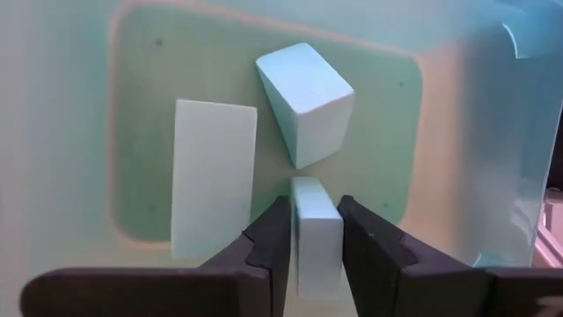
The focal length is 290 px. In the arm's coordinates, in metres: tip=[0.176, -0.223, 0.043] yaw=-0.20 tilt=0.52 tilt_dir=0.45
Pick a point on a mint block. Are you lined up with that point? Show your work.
Mint block: pixel (317, 231)
Spot straight below the gripper: (310, 211)
Error right in the image ~ -0.009 m (as if seen from straight overhead; perspective puts the point's pixel right of the landing spot)
Error up in the image ~ -0.002 m
Image right, in the arm's axes = (cos(yaw), sin(yaw)) = (cos(-0.20), sin(-0.20)) = (0.980, -0.199)
Image up, in the arm's axes = (-sin(yaw), cos(yaw)) = (0.199, 0.980)
Move = error right * image right + error up * image up = -0.009 * (0.980, -0.199) + (-0.002) * (0.199, 0.980) = (-0.009, 0.000) m
New position = tip + move = (0.176, -0.223) + (-0.009, 0.000) = (0.167, -0.223) m
Length of the move = sqrt((-0.009)**2 + 0.000**2) = 0.009 m
Lined up (within 0.02 m)? 0.009 < 0.02, so yes
